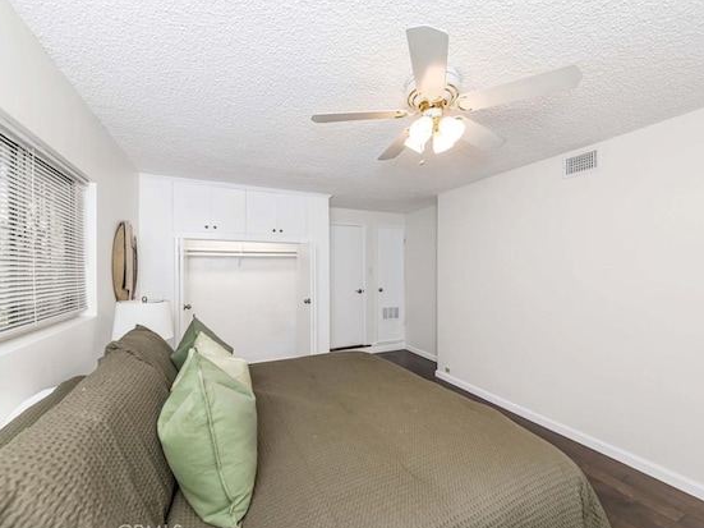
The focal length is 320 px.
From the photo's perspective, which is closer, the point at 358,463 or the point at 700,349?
the point at 358,463

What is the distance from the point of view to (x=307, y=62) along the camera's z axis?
4.80 ft

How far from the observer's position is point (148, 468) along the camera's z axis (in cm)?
95

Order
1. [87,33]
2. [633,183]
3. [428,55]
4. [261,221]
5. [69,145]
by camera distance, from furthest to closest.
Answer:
[261,221] > [633,183] > [69,145] > [87,33] > [428,55]

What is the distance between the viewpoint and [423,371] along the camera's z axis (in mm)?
4132

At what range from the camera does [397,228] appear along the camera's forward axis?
5187mm

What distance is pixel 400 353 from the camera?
195 inches

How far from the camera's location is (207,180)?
3399 millimetres

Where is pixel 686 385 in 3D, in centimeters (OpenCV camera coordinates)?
(204, 74, 185)

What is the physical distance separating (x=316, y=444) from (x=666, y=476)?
2.27 meters

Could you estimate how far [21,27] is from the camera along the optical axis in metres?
1.26

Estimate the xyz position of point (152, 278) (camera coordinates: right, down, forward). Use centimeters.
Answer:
(-191, 14, 323)

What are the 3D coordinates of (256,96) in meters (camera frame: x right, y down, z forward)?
(-0.50, -0.89, 1.76)

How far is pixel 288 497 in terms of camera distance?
1064mm

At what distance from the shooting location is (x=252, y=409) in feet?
3.95

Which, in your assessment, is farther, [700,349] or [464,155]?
[464,155]

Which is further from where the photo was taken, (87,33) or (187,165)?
(187,165)

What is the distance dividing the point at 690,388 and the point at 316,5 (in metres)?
2.81

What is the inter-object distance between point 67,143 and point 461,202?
3.22m

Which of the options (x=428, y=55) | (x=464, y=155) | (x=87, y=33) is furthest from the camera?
(x=464, y=155)

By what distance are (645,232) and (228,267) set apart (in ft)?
12.8

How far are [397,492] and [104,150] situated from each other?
2550 mm

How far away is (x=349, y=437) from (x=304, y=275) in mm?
2659
